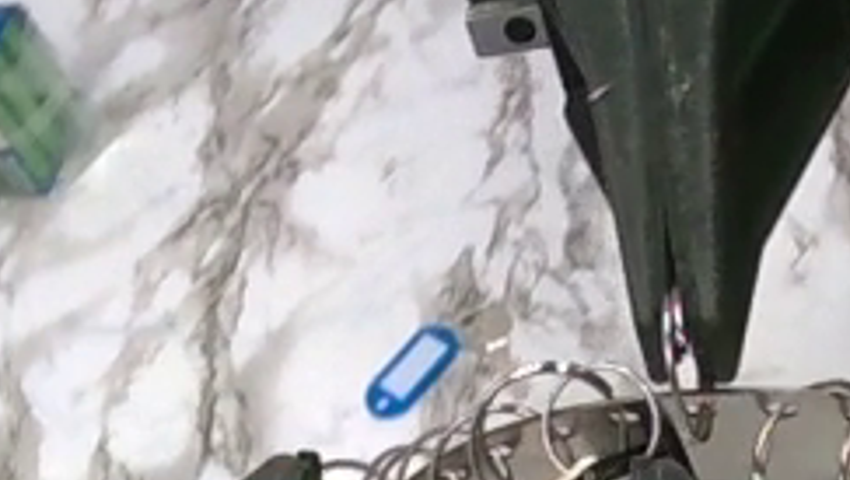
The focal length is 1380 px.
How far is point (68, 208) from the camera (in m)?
0.686
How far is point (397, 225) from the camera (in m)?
0.633
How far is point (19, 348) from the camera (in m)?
0.640
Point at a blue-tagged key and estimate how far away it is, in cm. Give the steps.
Location: (431, 352)
Edges: (375, 412), (450, 330)
Size in the image = √((450 − 375)² + (412 − 330)²) = 111 px
Actual size ≈ 4.8 cm
Distance = focal length × actual size / size in the image = 1380 × 4.8 / 111 = 59.7 cm
